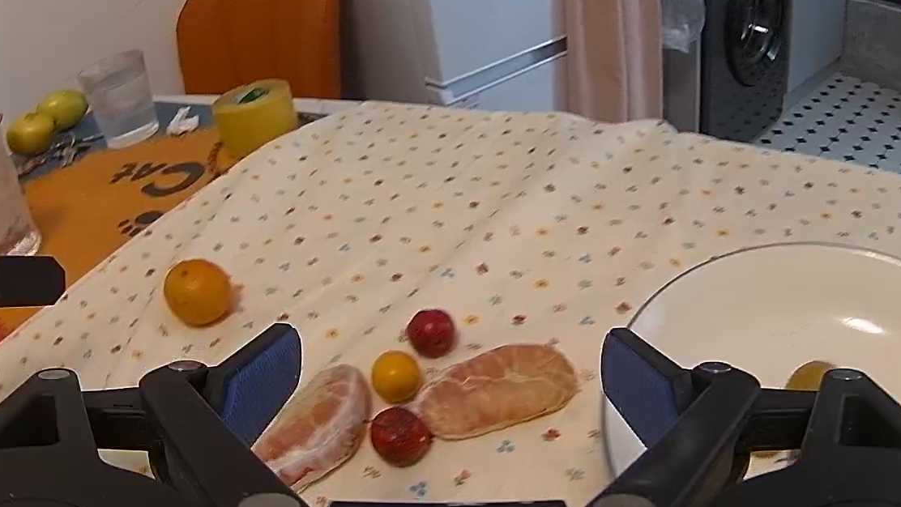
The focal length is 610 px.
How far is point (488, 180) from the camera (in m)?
0.456
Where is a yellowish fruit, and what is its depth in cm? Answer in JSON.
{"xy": [397, 377], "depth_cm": 27.6}
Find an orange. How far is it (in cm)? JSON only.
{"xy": [198, 290], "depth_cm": 33.7}
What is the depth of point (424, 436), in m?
0.250
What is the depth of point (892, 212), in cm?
34.0
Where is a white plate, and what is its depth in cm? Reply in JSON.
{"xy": [766, 312], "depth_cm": 26.5}
